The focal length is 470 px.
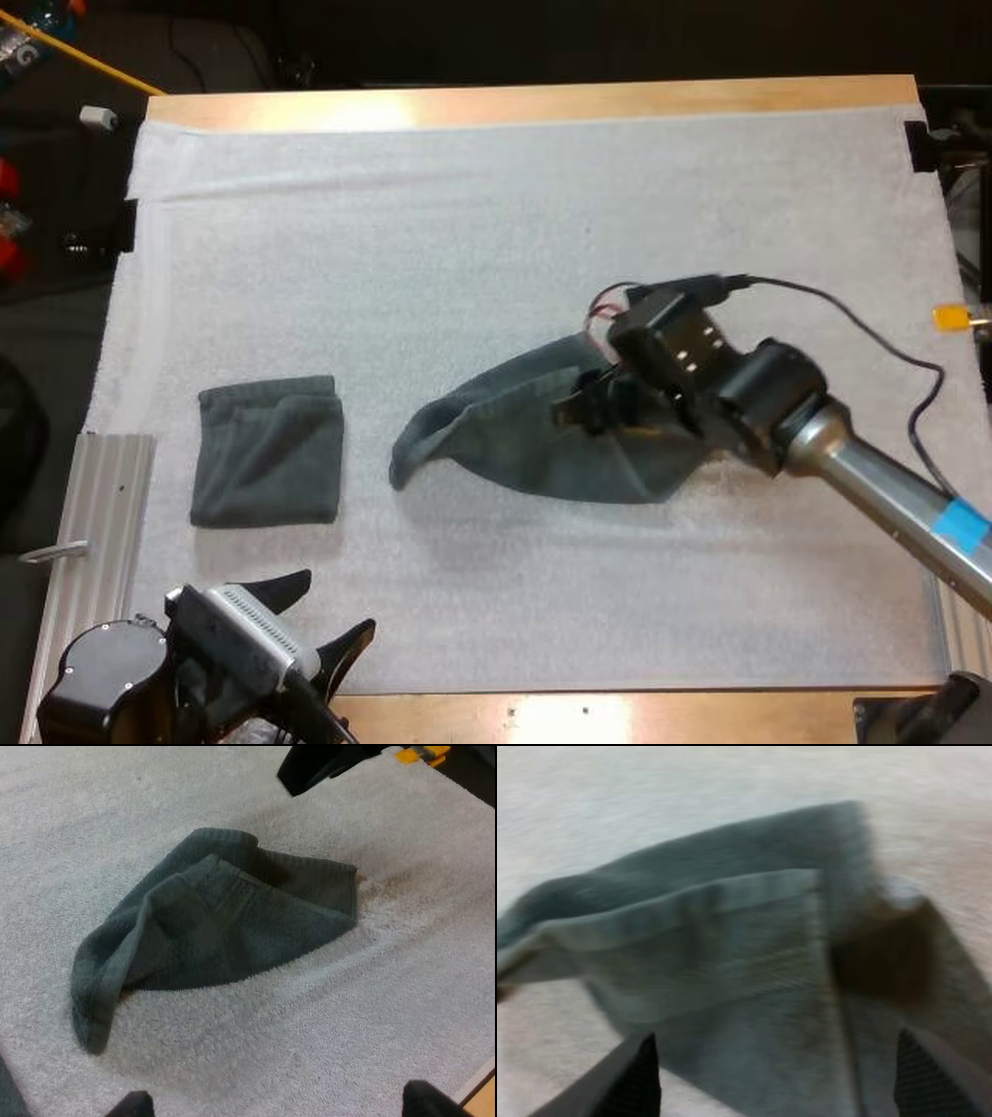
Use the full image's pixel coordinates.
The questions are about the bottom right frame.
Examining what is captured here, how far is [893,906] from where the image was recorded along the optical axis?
264 mm

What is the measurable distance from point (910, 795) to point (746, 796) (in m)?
0.096

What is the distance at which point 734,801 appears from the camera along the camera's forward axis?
0.293 meters

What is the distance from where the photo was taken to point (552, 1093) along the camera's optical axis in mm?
305

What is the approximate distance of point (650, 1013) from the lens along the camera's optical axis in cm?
29.4

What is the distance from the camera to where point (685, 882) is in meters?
0.296

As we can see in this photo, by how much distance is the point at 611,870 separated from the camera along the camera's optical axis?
30.9cm

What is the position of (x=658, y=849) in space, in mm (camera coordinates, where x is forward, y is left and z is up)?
(302, 59, 57)

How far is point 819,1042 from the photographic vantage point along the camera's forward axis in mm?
267

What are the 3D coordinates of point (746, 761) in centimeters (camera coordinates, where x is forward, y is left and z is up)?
(29.4, 0.2, 11.1)

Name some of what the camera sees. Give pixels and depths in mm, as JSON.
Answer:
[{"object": "cloth", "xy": [752, 970], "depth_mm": 281}]

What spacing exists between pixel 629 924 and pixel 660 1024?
65 millimetres

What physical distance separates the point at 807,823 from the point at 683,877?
0.272 ft

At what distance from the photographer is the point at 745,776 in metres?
0.293

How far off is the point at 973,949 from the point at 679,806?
0.194m
